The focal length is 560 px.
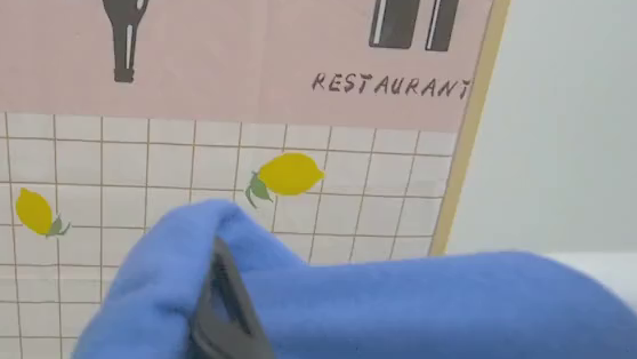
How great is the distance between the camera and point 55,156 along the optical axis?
1.830 feet

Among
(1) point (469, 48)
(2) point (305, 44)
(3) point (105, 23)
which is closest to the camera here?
(3) point (105, 23)

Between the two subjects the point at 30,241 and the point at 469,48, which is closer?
the point at 30,241

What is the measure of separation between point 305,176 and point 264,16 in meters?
0.18

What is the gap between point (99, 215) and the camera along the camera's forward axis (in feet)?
1.96

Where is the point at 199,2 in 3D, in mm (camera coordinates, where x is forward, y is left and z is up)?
(559, 117, 177)

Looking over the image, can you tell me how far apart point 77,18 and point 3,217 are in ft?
0.76

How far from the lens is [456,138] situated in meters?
0.70

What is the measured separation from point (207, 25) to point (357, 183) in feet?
0.81

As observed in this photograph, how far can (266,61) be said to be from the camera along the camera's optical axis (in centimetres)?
60.0

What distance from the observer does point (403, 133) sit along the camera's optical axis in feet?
2.22

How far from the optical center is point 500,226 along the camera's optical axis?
1.00m

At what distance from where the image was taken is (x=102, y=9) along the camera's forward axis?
52.8 centimetres

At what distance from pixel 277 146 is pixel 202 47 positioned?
0.14 meters

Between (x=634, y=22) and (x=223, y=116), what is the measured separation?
65.6 centimetres

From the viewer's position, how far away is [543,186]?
996 mm

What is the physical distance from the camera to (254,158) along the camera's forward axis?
2.070 ft

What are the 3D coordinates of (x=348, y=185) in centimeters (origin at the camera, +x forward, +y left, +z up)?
(67.7, -3.1, -0.7)

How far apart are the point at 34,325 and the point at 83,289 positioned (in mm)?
80

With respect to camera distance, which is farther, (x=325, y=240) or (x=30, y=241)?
(x=325, y=240)

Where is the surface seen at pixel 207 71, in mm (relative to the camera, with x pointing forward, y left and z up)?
(583, 114, 114)

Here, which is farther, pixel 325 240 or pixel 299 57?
pixel 325 240

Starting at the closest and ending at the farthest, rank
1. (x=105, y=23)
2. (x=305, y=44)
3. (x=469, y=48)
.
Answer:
(x=105, y=23) → (x=305, y=44) → (x=469, y=48)
